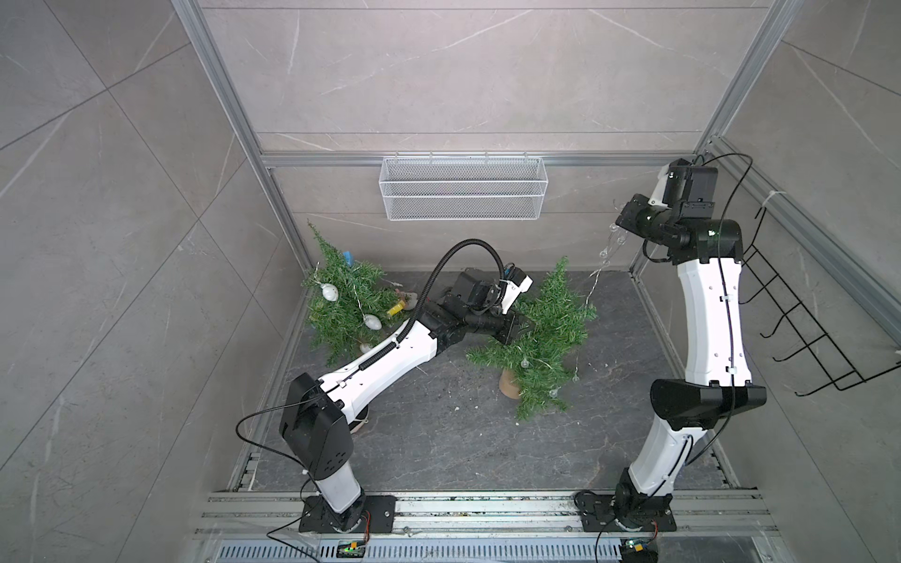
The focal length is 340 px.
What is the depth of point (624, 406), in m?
0.923
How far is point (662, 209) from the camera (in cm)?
60.2
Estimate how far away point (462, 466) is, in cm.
81.9
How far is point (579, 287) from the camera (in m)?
1.191
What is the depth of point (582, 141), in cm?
92.0
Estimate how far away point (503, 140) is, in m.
0.911
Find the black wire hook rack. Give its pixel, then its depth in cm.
(789, 310), 69.6 cm
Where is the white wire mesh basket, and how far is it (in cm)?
(419, 195), 89.9 cm
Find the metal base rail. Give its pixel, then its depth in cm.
(741, 514), 76.8 cm
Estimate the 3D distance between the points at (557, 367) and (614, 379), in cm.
37.0
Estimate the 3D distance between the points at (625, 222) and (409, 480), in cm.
73.3
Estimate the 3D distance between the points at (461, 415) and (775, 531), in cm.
72.4
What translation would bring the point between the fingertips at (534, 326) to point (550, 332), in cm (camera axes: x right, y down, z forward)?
3.8, 1.4, 0.9
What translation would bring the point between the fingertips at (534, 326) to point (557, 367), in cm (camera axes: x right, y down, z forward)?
3.8, 8.1, -4.1
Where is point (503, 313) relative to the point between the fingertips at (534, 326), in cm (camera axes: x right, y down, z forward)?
-7.5, -3.1, -6.5
